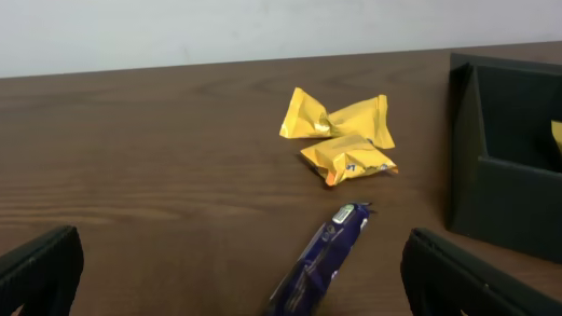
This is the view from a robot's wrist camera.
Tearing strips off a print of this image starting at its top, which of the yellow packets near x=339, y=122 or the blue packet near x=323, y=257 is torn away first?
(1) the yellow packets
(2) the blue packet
1
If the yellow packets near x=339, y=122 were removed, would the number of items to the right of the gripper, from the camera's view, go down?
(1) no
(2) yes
2
